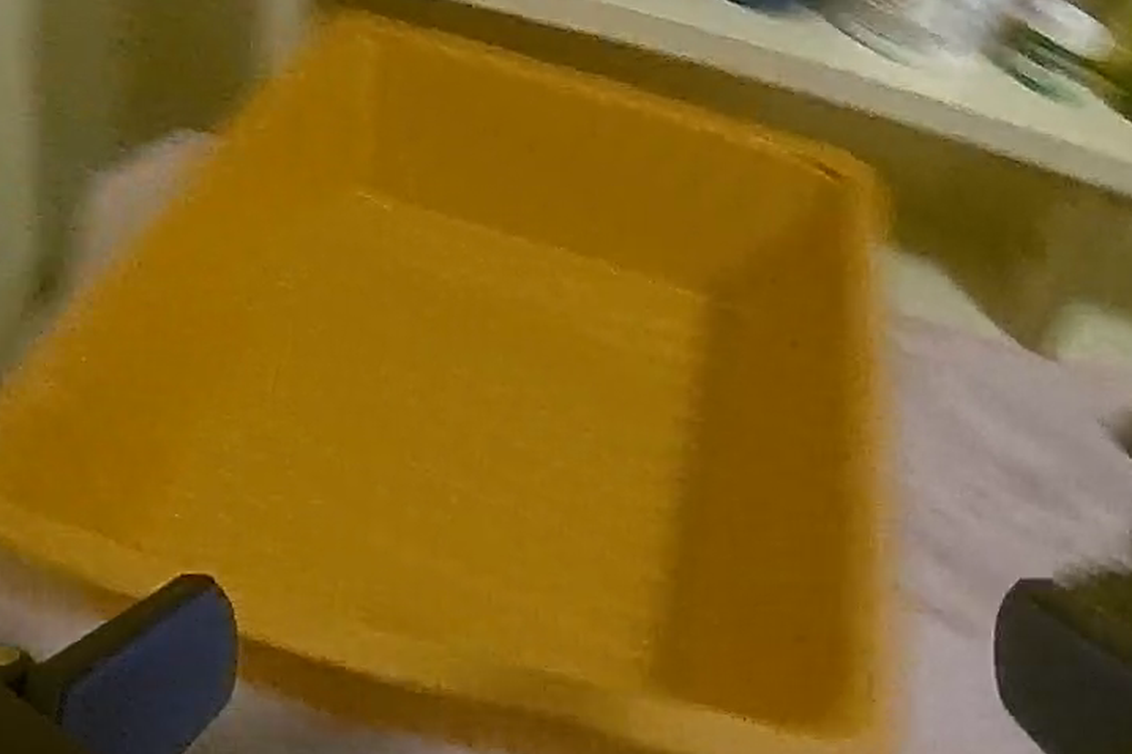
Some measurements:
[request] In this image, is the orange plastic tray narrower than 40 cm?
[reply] yes
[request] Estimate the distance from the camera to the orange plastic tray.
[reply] 38.6 cm.
